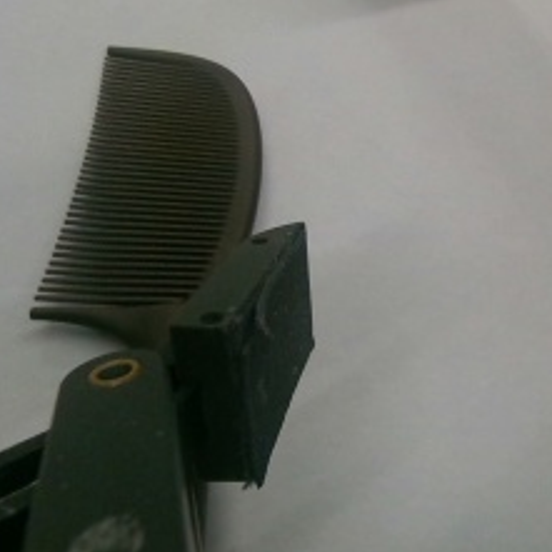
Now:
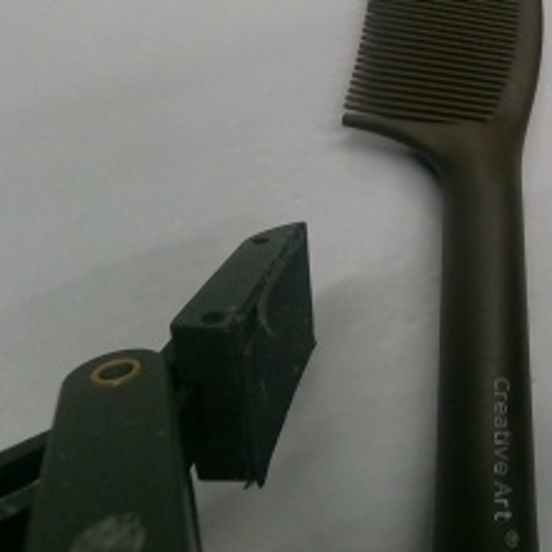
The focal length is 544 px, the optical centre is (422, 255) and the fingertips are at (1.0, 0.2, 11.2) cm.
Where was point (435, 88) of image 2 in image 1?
[139, 266]
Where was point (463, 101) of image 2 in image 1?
[166, 276]
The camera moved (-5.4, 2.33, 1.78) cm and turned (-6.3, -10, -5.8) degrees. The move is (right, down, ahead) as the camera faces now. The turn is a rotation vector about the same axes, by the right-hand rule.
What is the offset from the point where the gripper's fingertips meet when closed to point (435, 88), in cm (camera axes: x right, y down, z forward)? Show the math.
Match in image 1: (139, 266)
Lens distortion: small
Corrected for the turn = (139, 266) rotated by (6.3, 10, 5.8) degrees = (252, 185)
Disparity in x = 252 - 435 = -183 px
Pixels from centre = 252 - 422 = -170 px
Depth = (focal length * move right - pixels from centre * move ahead) / disparity = (544 * (-5.4) - (-170) * 1.78) / (-183) = (-2937.6 - (-302.6)) / (-183) = -2635 / (-183) = 14.4 cm
Right of the camera = (x - centre x) * depth / focal length = (435 - 422) * 14.4 / 544 = 0.3 cm
Down from the camera = (y - centre y) * depth / focal length = (88 - 255) * 14.4 / 544 = -4.4 cm
Offset = (right, down, depth) - fingertips = (0.3, -4.4, 14.4) - (1.0, 0.2, 11.2) = (-0.7, -4.6, 3.2) cm
Would closing now pinch that exact spot? no
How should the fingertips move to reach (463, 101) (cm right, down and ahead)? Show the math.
Match in image 1: (166, 276)
Lens distortion: small
Corrected for the turn = (166, 276) rotated by (6.3, 10, 5.8) degrees = (276, 197)
Disparity in x = 276 - 463 = -187 px
Pixels from centre = 276 - 422 = -146 px
Depth = (focal length * move right - pixels from centre * move ahead) / disparity = (544 * (-5.4) - (-146) * 1.78) / (-187) = (-2937.6 - (-259.88)) / (-187) = -2677.72 / (-187) = 14.3 cm
Right of the camera = (x - centre x) * depth / focal length = (463 - 422) * 14.3 / 544 = 1.1 cm
Down from the camera = (y - centre y) * depth / focal length = (101 - 255) * 14.3 / 544 = -4.0 cm
Offset = (right, down, depth) - fingertips = (1.1, -4.0, 14.3) - (1.0, 0.2, 11.2) = (0.1, -4.2, 3.1) cm
Would closing now pinch that exact spot? no
